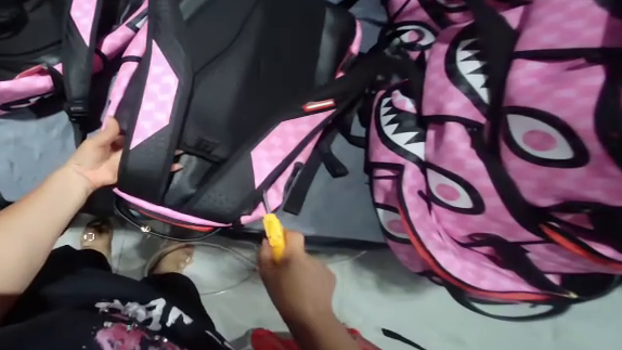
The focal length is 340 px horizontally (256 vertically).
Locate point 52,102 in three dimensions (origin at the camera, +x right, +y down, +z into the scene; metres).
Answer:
(-0.401, -0.155, 0.448)

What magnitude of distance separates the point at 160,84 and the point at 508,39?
1.492 feet

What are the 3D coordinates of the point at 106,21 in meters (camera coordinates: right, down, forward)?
(-0.304, -0.334, 0.457)

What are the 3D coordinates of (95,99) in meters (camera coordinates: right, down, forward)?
(-0.333, -0.165, 0.478)

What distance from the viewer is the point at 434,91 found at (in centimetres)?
60.5

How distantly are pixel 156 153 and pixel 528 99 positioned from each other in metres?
0.436

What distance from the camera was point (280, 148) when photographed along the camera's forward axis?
19.55 inches

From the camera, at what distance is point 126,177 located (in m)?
0.384

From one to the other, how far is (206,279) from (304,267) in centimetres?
94.0

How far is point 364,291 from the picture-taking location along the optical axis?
160.8 cm

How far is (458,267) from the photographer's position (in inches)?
25.18

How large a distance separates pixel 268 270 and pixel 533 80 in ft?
1.405

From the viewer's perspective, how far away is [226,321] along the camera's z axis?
127.3cm

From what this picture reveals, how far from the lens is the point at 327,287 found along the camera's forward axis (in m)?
0.464

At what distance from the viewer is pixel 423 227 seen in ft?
2.063

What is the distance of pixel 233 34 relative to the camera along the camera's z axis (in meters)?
0.452

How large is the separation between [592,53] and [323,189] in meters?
0.370

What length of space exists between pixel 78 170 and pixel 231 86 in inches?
10.16
